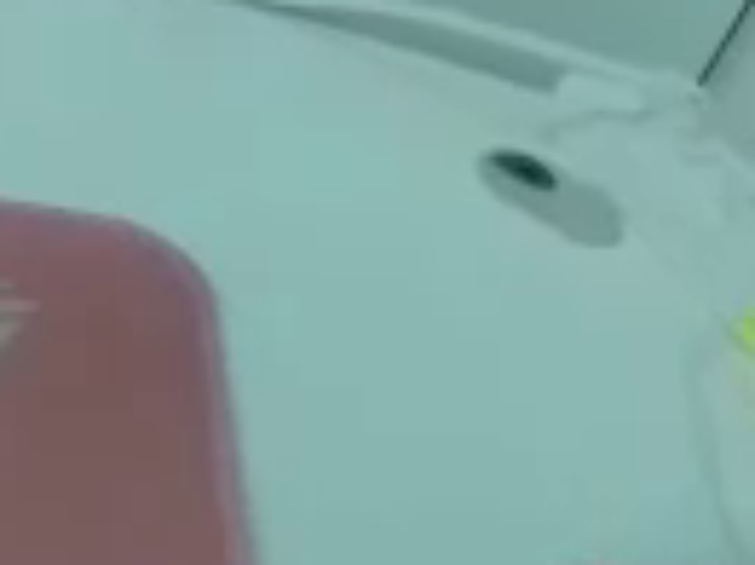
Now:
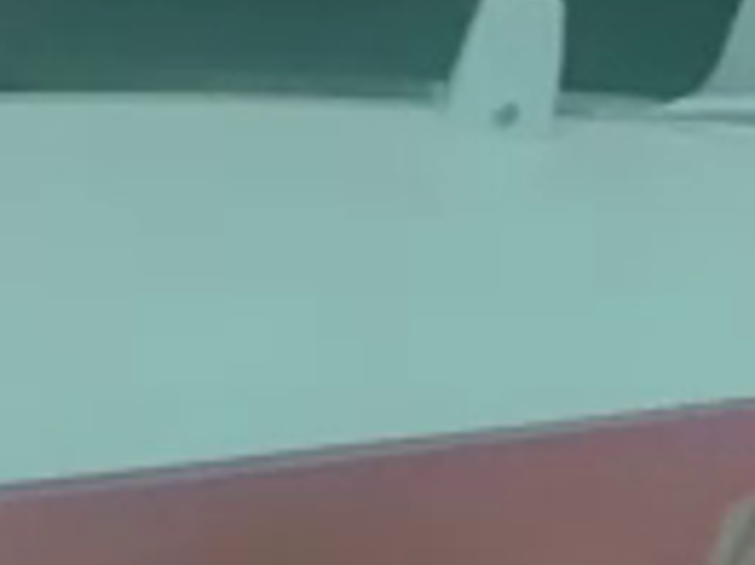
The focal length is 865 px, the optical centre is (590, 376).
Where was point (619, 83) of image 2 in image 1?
out of view
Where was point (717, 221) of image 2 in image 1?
[246, 91]
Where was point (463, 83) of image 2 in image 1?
out of view
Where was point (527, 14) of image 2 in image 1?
out of view
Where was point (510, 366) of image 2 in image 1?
out of view
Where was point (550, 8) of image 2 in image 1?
out of view
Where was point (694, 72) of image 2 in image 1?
out of view
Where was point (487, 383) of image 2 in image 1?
out of view
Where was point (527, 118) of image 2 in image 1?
out of view
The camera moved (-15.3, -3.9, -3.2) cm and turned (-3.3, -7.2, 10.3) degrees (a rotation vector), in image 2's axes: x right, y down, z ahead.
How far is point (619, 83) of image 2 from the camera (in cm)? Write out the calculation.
Match in image 1: out of view, so can't triangulate
Estimated depth: about 36.4 cm
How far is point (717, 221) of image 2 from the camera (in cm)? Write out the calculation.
Match in image 1: (246, 91)
Lens distortion: too large to triangulate
Estimated depth: about 33.2 cm
